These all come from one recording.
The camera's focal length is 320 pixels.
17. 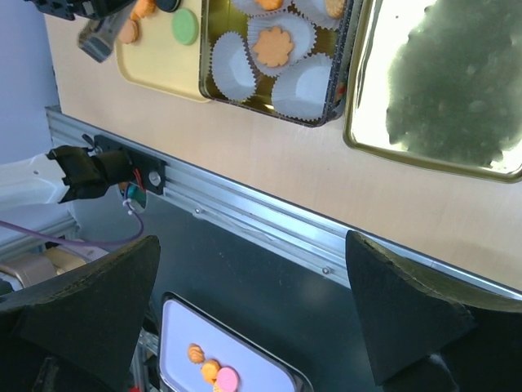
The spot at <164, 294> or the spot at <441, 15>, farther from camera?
The spot at <164, 294>.
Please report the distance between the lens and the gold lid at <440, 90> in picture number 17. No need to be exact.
12 inches.
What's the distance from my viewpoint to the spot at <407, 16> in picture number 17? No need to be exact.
12 inches.
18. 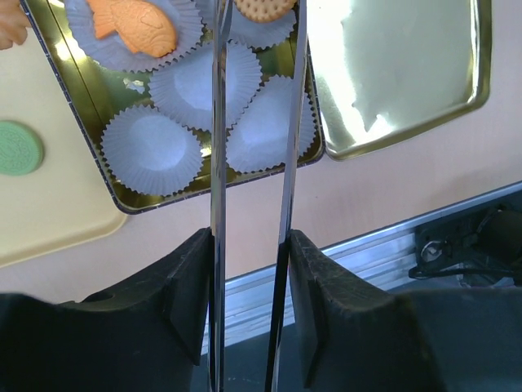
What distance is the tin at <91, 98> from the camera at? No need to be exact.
9 inches.
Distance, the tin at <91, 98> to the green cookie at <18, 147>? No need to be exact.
3 inches.
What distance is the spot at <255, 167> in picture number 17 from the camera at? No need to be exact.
18 inches.
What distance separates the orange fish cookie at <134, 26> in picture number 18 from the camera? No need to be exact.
9 inches.
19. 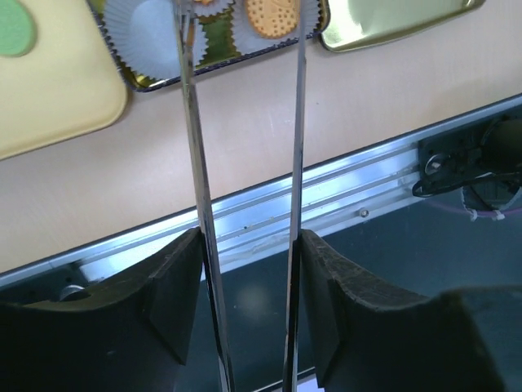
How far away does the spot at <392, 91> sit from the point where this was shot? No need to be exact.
13 inches.
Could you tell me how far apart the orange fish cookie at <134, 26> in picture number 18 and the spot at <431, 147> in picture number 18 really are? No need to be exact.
12 inches.
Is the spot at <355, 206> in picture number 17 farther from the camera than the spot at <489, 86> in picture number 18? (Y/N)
Y.
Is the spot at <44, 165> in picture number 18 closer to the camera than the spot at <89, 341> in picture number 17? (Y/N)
N.
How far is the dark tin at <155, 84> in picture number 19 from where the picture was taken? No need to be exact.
10 inches.
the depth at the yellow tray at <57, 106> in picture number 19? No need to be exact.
11 inches.
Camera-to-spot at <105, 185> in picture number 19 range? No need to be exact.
12 inches.
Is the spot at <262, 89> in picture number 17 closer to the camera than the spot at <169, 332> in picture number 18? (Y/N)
N.
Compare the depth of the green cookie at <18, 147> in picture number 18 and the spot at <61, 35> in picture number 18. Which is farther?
The green cookie at <18, 147> in picture number 18.
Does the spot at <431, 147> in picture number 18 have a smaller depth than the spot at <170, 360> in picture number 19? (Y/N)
N.
